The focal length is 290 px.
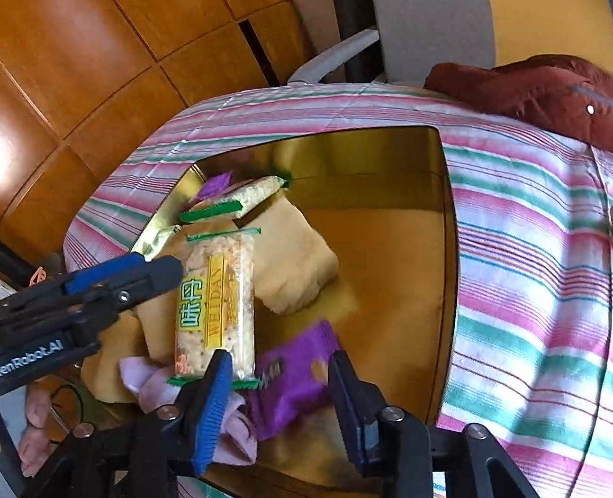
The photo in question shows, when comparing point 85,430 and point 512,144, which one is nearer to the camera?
point 85,430

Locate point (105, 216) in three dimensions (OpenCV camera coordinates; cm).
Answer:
(-38.3, -7.3, 46.3)

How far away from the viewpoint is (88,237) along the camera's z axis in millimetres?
443

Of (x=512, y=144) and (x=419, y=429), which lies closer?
(x=419, y=429)

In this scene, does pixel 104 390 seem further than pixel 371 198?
No

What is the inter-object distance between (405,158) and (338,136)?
0.065 metres

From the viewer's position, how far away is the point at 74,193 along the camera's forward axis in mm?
637

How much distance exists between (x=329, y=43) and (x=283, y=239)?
1390 mm

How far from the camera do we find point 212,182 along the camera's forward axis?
0.302 meters

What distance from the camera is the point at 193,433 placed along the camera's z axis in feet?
0.211

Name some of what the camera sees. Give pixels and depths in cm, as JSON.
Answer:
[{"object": "purple snack packet", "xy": [294, 375], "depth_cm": 14.7}]

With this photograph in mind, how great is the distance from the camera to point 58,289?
5.31 inches

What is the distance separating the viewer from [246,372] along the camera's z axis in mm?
151

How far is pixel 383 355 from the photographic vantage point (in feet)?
0.566

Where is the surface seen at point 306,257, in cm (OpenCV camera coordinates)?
(0.0, 0.5, 18.8)

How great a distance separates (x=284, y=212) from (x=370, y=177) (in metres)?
0.108

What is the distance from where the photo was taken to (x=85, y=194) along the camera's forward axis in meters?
0.670

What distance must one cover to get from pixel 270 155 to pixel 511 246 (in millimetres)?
242
